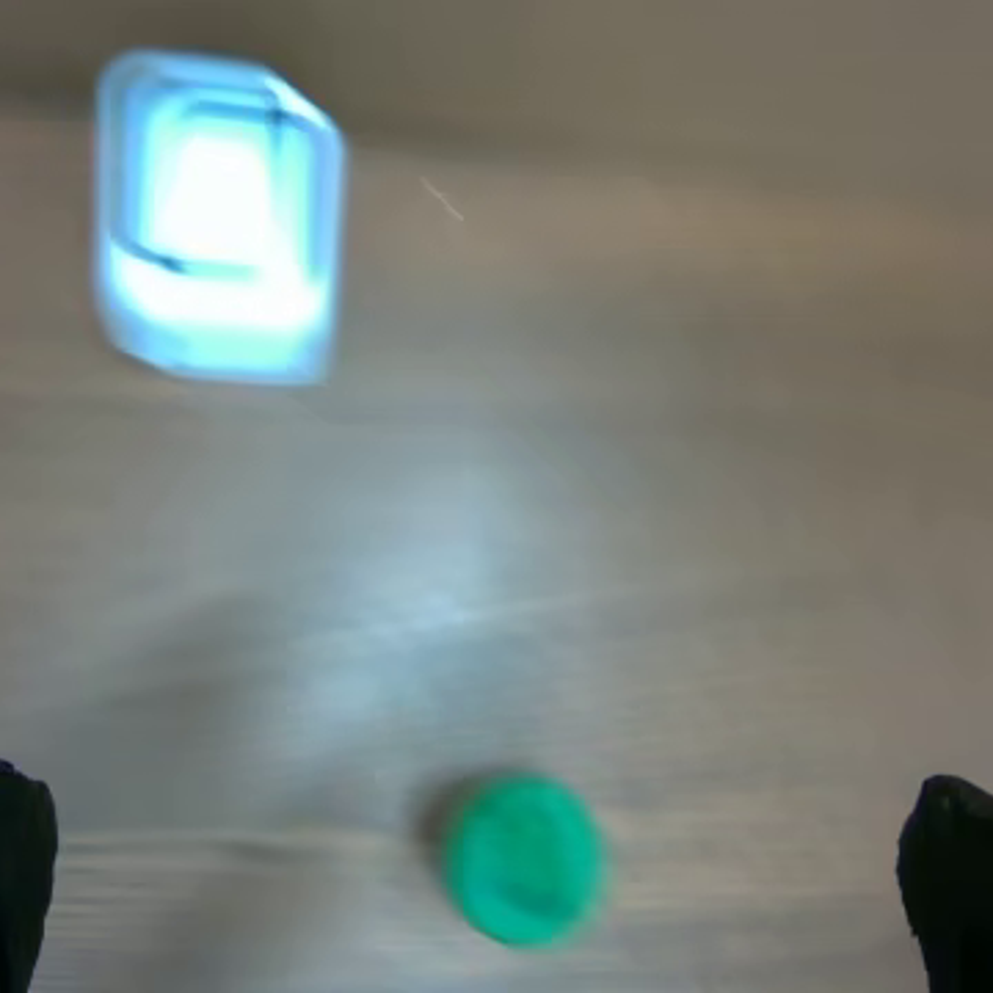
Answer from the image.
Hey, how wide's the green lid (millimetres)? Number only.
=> 67
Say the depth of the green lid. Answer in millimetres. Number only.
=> 355
